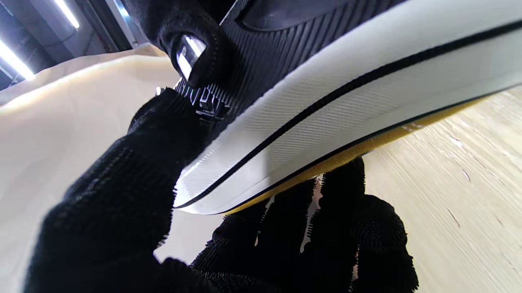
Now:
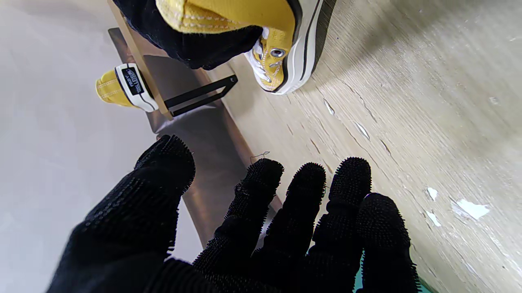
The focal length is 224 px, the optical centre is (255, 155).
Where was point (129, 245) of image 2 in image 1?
on the gripper
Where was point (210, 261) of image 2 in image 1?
on the gripper
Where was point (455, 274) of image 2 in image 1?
out of view
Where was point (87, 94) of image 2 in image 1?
hidden
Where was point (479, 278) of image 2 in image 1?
out of view
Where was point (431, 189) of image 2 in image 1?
out of view
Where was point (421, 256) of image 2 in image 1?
out of view
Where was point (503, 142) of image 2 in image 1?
out of view
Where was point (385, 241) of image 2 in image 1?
on the gripper
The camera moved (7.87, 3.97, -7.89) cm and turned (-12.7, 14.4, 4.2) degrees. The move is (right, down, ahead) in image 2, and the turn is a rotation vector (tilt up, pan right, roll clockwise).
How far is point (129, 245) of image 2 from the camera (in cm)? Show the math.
In image 1: it moves with the camera, so can't triangulate
Depth by eye ~ 5.7 cm
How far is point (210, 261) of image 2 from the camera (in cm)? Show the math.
In image 1: it moves with the camera, so can't triangulate
Depth by eye ~ 10.3 cm
